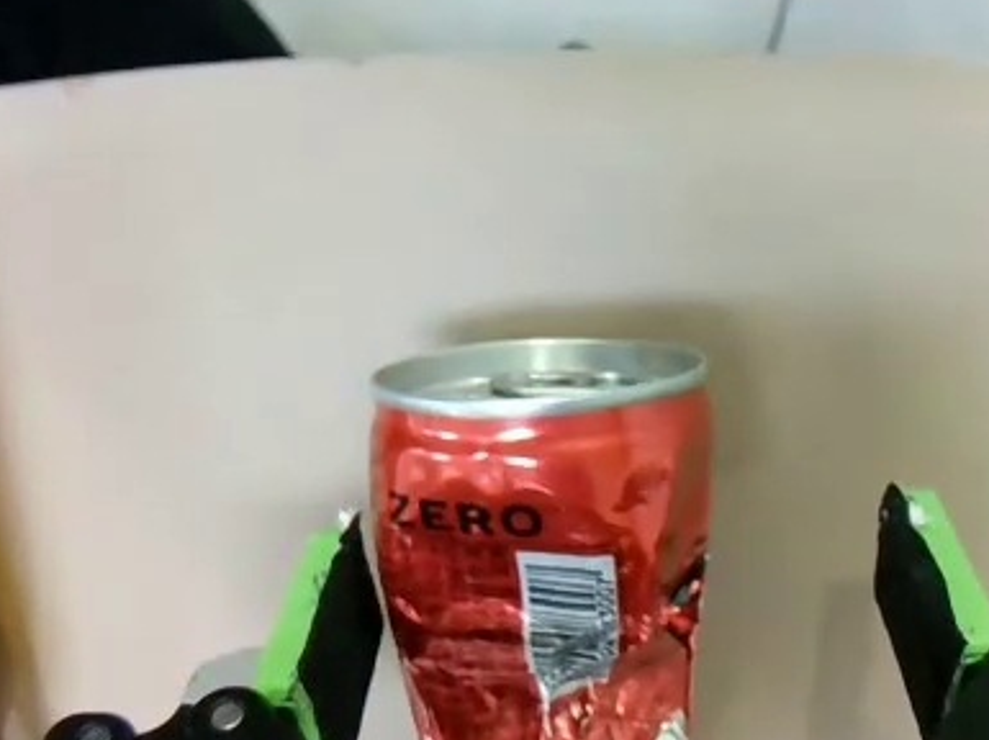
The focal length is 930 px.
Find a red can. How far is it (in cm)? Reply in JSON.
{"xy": [538, 633], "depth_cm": 12.6}
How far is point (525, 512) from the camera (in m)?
0.12
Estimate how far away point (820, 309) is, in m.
0.16
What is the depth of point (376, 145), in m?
0.16
